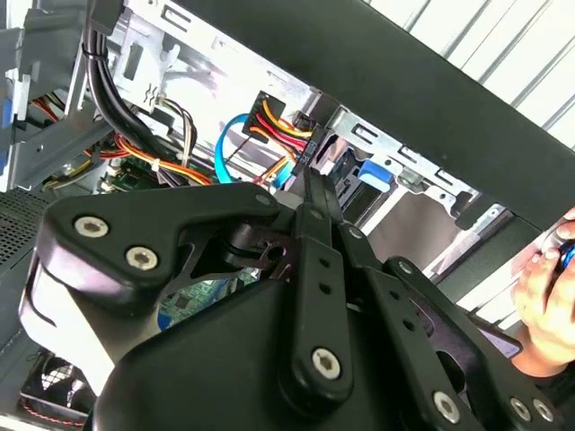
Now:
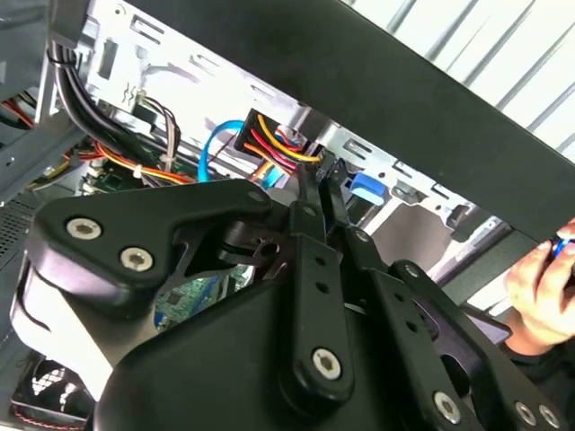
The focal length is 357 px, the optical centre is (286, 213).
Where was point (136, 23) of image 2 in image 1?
[166, 13]
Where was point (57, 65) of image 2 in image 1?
[90, 57]
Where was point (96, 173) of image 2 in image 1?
[114, 172]
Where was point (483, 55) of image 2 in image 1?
[488, 65]
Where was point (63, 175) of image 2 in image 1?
[83, 174]
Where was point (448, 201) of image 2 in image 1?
[452, 187]
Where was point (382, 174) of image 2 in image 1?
[388, 162]
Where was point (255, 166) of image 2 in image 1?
[265, 169]
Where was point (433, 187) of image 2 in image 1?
[437, 173]
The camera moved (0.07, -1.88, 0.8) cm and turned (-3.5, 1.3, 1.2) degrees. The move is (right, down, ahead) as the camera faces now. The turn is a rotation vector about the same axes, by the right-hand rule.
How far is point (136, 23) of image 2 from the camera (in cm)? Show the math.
In image 1: (166, 13)
Lens distortion: small
Without the rotation = (166, 13) rotated by (3.5, -1.3, -1.2) degrees = (148, -16)
Shift in y = -16 - 23 = -39 px
Pixels from centre = -16 - 213 = -229 px
Depth = (focal length × move down - pixels from centre × move ahead) / shift = (357 × (-1.88) - (-229) × 0.8) / (-39) = (-671.16 - (-183.2)) / (-39) = -487.96 / (-39) = 12.5 cm
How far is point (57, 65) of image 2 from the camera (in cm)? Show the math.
In image 1: (90, 57)
Lens distortion: small
Without the rotation = (90, 57) rotated by (3.5, -1.3, -1.2) degrees = (70, 32)
Shift in y = 32 - 65 = -33 px
Pixels from centre = 32 - 213 = -181 px
Depth = (focal length × move down - pixels from centre × move ahead) / shift = (357 × (-1.88) - (-181) × 0.8) / (-33) = (-671.16 - (-144.8)) / (-33) = -526.36 / (-33) = 16.0 cm
